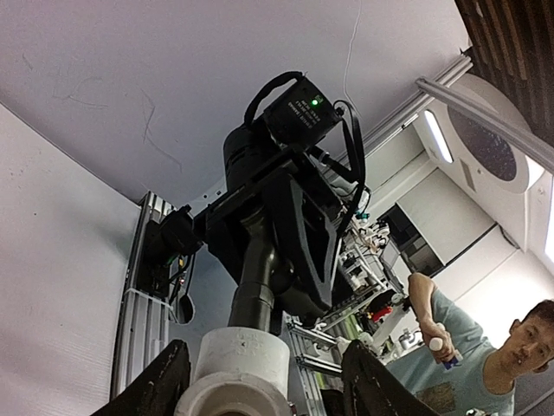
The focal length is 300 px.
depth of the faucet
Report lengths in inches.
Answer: This image doesn't seem to have a faucet in it.
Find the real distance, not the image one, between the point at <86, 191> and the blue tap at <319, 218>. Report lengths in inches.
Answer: I'd need a view that shows the blue tap, and this one doesn't.
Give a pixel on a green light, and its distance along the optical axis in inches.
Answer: <314, 101>, 10 inches
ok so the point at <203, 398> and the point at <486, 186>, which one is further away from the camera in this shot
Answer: the point at <486, 186>
